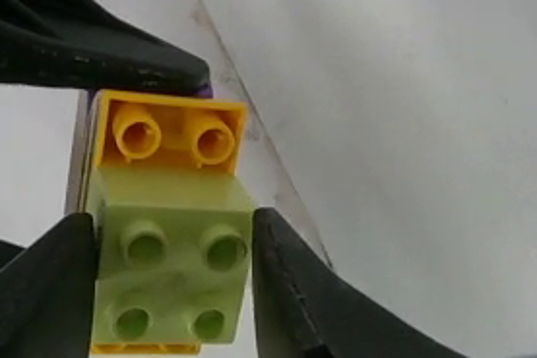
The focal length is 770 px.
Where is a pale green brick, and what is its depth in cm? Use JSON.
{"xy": [171, 271], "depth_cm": 14.5}
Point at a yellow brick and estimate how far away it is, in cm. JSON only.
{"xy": [167, 130], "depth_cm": 16.8}
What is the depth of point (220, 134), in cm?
17.1
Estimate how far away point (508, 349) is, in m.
0.312
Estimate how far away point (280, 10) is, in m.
0.386
